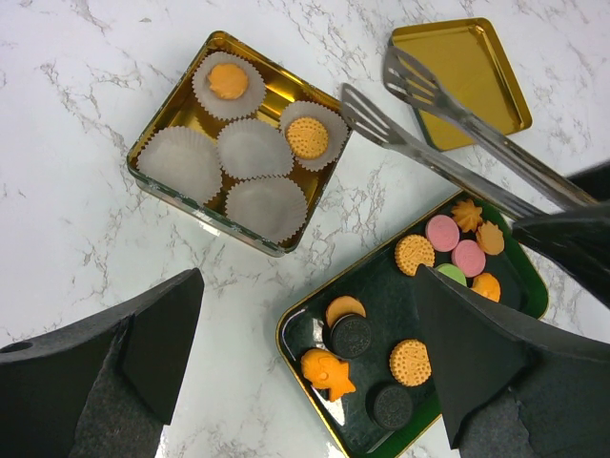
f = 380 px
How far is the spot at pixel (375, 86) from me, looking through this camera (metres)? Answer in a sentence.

The camera sees the spot at pixel (375, 86) at a depth of 0.473 m.

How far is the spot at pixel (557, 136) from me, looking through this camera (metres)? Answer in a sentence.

The camera sees the spot at pixel (557, 136) at a depth of 0.546 m.

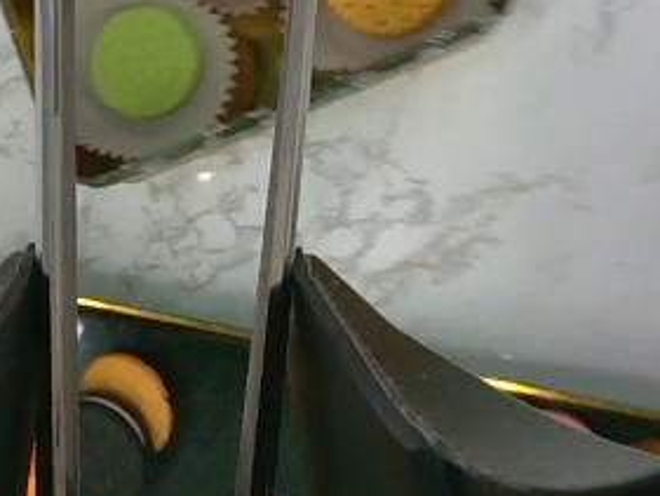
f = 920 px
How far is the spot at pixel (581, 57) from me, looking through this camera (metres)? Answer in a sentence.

The camera sees the spot at pixel (581, 57) at a depth of 0.358 m.

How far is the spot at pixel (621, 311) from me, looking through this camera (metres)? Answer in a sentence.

The camera sees the spot at pixel (621, 311) at a depth of 0.365 m.

